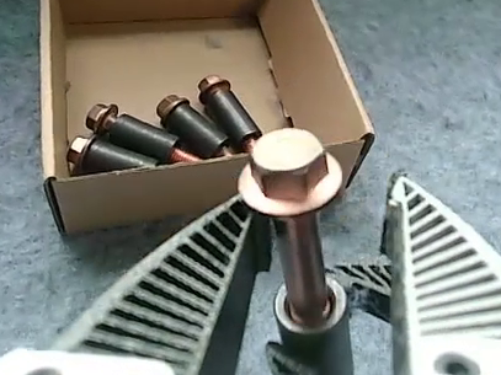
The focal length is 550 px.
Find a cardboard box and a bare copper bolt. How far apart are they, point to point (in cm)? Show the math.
Cardboard box: pixel (137, 27), depth ≈ 36.3 cm
Bare copper bolt: pixel (291, 178), depth ≈ 10.8 cm
Gap in the image plane ≈ 12.6 cm
Depth gap = 36.3 − 10.8 = 25.5 cm
Distance = √(gap in the image plane² + depth gap²) = √(12.6² + 25.5²) = 28.4 cm
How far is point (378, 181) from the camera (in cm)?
32.2
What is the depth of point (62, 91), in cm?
30.3
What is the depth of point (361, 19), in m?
0.415
